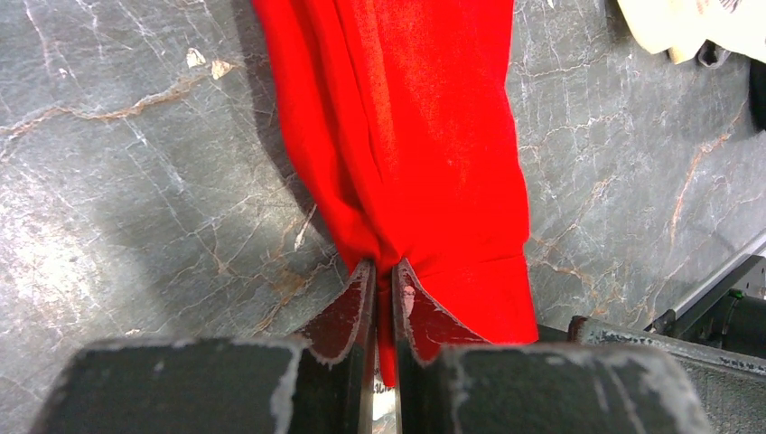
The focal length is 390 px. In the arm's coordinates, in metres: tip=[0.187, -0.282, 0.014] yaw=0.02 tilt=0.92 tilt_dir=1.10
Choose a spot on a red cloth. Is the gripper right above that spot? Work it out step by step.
Red cloth: at (389, 67)
Spot straight below the gripper: (374, 263)
Offset right in the image: about -0.004 m
Offset up in the image: about 0.071 m
Image right, in the arm's axes = (cos(yaw), sin(yaw)) = (cos(0.02), sin(0.02)) = (1.000, 0.020)
Image up, in the arm's axes = (-sin(yaw), cos(yaw)) = (-0.020, 1.000)
Move = offset right * image right + offset up * image up = -0.004 * (1.000, 0.020) + 0.071 * (-0.020, 1.000) = (-0.005, 0.071) m
Goal = tip + move = (0.187, -0.282) + (-0.005, 0.071) = (0.182, -0.211) m
Length of the move = sqrt((-0.005)^2 + 0.071^2) = 0.071 m
Lined up (within 0.02 m)? 0.071 >= 0.02, so no
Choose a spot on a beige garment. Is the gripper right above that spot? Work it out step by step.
Beige garment: at (671, 24)
Spot straight below the gripper: (374, 263)
Offset right in the image: about 0.152 m
Offset up in the image: about 0.109 m
Image right, in the arm's axes = (cos(yaw), sin(yaw)) = (cos(0.02), sin(0.02)) = (1.000, 0.020)
Image up, in the arm's axes = (-sin(yaw), cos(yaw)) = (-0.020, 1.000)
Move = offset right * image right + offset up * image up = 0.152 * (1.000, 0.020) + 0.109 * (-0.020, 1.000) = (0.150, 0.112) m
Goal = tip + move = (0.187, -0.282) + (0.150, 0.112) = (0.337, -0.170) m
Length of the move = sqrt(0.150^2 + 0.112^2) = 0.187 m
Lined up (within 0.02 m)? 0.187 >= 0.02, so no
